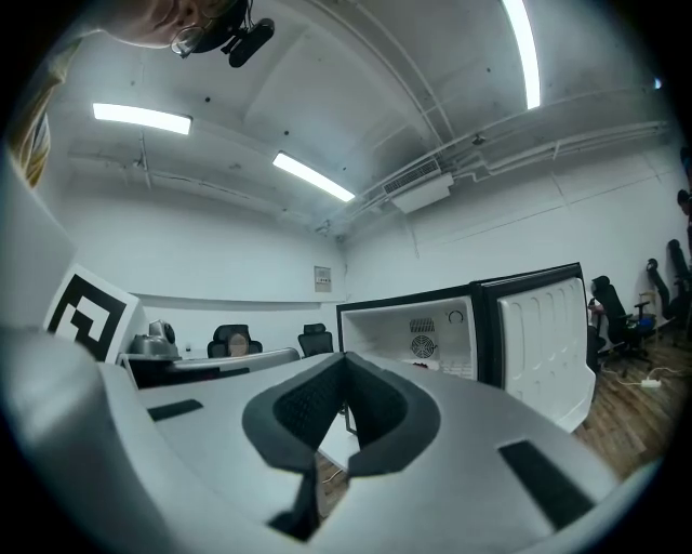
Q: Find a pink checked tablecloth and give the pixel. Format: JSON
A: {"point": null}
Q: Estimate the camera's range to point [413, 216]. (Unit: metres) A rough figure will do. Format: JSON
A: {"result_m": 2.7}
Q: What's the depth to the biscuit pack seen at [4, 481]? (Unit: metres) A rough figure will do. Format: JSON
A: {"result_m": null}
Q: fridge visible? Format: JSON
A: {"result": true}
